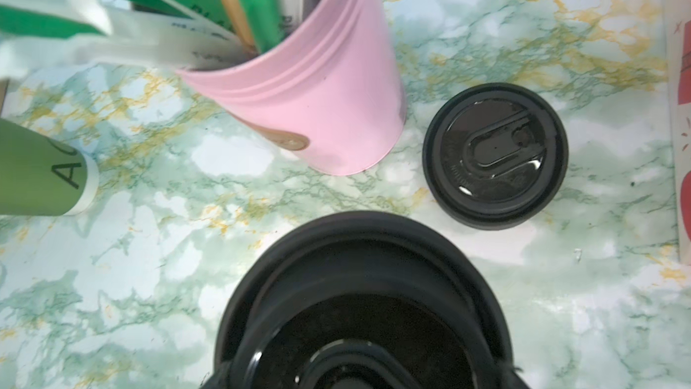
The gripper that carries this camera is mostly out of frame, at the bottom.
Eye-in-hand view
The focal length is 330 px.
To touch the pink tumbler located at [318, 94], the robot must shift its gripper 0.7 inches left, 2.2 inches up and 3.8 inches forward.
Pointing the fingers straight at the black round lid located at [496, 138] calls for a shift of 3.4 inches right and 1.0 inches up.
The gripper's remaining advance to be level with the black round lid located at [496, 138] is 5.2 inches.
